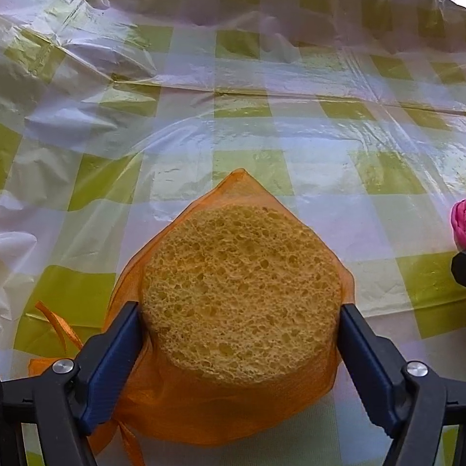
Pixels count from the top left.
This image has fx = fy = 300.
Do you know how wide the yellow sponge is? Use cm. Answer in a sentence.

I'd put it at 7 cm.

